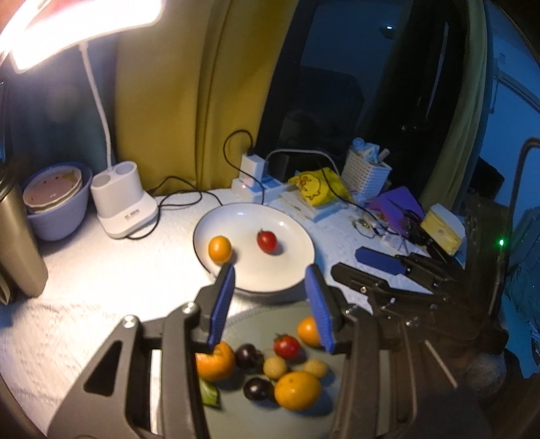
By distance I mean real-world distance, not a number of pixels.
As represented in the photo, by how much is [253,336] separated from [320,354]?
0.082 m

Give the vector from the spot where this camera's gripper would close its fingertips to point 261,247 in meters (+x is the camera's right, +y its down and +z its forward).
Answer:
(-0.011, 0.007, 0.172)

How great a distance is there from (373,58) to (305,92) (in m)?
0.354

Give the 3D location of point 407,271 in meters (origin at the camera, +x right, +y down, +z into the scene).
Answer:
(0.144, 0.055, 0.174)

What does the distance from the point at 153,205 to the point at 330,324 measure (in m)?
0.330

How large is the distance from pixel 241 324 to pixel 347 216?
340mm

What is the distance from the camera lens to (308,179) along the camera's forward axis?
1.371 ft

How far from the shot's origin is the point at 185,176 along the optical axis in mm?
384

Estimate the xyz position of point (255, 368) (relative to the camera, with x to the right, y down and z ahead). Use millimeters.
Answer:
(-14, 157, 175)

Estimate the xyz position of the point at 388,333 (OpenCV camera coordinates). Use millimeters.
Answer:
(48, 46, 63)

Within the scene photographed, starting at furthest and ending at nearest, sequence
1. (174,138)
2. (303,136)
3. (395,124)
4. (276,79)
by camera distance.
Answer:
(395,124), (303,136), (276,79), (174,138)

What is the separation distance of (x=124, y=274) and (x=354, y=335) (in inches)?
10.74

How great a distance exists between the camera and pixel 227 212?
1.105 ft

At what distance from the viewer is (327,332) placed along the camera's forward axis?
6.9cm

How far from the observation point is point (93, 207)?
0.928ft

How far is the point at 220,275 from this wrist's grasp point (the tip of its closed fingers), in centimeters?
3.8

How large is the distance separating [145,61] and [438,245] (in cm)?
68.2

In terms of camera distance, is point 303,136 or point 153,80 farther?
point 303,136

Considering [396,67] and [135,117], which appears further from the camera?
[396,67]

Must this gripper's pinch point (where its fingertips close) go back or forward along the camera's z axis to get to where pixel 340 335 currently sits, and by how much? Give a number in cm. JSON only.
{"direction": "back", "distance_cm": 6.5}

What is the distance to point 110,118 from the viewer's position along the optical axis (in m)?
0.228

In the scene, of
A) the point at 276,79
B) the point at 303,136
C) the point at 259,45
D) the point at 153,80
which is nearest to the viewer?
the point at 153,80

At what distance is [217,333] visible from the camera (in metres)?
0.071

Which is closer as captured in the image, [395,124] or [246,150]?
[246,150]

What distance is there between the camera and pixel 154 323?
0.228 feet

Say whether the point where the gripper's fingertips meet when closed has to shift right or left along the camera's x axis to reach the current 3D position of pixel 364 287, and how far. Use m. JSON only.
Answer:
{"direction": "right", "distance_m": 0.075}

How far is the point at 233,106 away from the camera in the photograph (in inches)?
12.43
